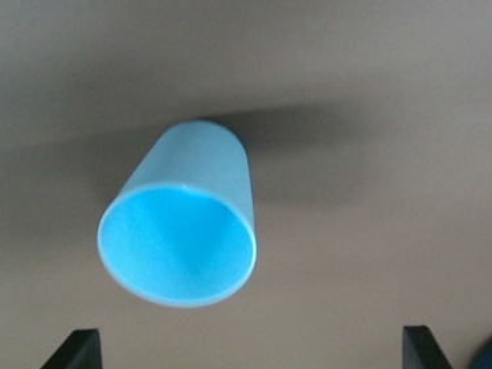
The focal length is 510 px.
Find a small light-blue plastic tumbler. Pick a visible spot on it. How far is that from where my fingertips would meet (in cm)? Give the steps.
Where the fingertips would meet: at (254, 333), depth ≈ 16.4 cm
Small light-blue plastic tumbler: at (176, 230), depth ≈ 31.3 cm
Forward = object depth - fingertip depth = 31.3 - 16.4 = 14.9 cm
Right of the fingertips ≈ -5.7 cm
Down from the fingertips ≈ -0.9 cm
Distance = √(forward² + right² + down²) = √(14.9² + (-5.7)² + (-0.9)²) = 16.0 cm
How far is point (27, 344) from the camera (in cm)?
41.2
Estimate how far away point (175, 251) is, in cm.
29.8
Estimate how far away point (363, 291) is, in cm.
37.9
